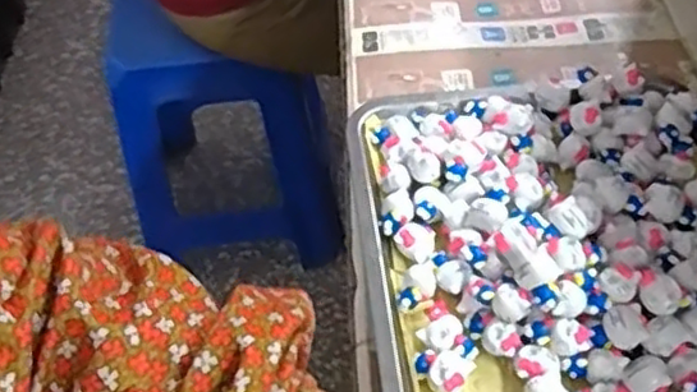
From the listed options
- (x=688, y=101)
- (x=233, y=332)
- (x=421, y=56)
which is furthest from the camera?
(x=421, y=56)

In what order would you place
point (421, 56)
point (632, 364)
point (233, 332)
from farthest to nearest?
point (421, 56) → point (632, 364) → point (233, 332)

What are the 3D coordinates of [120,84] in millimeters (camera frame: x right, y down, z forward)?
(-337, -164, 1180)

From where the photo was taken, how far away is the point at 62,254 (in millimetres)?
319

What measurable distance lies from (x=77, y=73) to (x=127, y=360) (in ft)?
5.88

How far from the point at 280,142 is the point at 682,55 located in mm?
798

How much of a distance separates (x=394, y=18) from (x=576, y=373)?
0.38 meters

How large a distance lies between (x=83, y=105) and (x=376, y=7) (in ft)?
4.19

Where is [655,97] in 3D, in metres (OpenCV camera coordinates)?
(0.224, -0.072, 0.603)

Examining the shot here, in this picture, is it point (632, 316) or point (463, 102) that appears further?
point (463, 102)

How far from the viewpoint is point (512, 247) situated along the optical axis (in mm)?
493

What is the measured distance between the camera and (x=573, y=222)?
50.3 cm

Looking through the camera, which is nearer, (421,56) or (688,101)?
(688,101)

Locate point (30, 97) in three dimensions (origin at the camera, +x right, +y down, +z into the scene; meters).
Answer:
(-0.775, -0.239, 1.933)

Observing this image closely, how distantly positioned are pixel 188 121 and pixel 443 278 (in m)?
1.26

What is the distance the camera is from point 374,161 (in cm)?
59.6

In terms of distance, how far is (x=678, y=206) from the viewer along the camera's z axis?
0.54 m

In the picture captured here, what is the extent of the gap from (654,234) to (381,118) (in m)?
0.21

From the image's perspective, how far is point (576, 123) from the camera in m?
0.59

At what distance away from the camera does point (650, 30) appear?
2.311ft

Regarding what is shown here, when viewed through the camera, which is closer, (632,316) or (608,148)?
(632,316)

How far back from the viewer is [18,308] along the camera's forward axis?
0.30m

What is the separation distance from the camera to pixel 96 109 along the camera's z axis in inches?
71.92
